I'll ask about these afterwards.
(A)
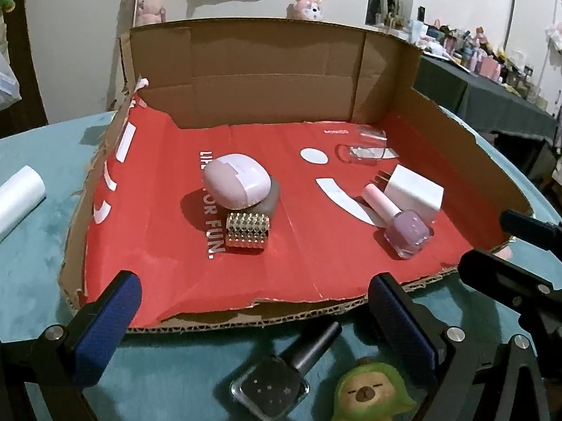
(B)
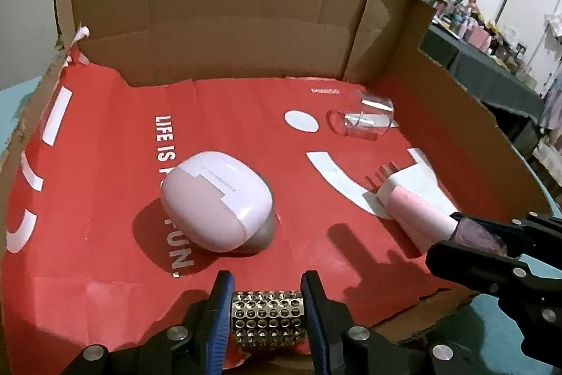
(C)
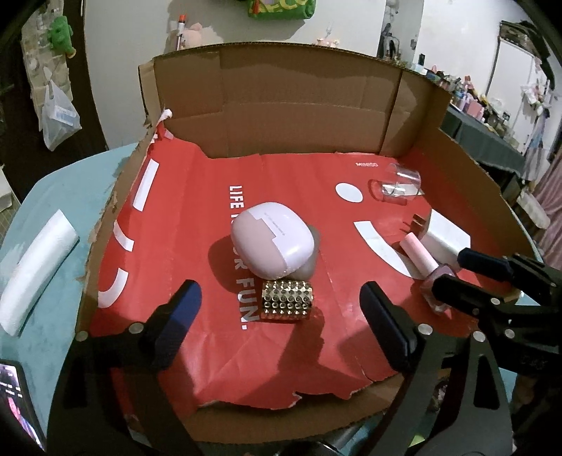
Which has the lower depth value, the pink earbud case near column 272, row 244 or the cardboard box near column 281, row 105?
The closer one is the pink earbud case.
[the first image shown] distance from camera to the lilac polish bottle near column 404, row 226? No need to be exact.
Close to 20 cm.
